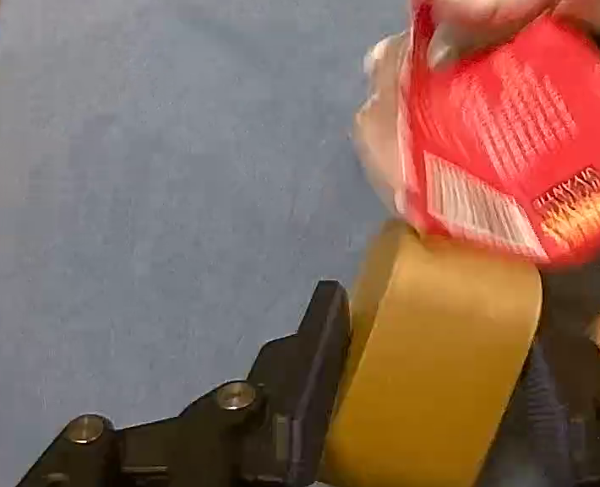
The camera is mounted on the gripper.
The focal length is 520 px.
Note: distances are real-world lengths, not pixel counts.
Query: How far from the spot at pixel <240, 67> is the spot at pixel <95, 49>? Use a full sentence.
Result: The distance of the spot at pixel <95, 49> from the spot at pixel <240, 67> is about 9.5 cm.
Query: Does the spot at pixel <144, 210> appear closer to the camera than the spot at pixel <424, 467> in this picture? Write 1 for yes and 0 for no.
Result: 0
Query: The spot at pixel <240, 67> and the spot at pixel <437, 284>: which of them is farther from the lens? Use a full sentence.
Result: Between the spot at pixel <240, 67> and the spot at pixel <437, 284>, the greater distance from the camera belongs to the spot at pixel <240, 67>.
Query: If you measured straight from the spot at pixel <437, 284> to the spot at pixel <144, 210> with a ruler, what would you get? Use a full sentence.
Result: distance from the spot at pixel <437, 284> to the spot at pixel <144, 210> is roughly 13.9 cm
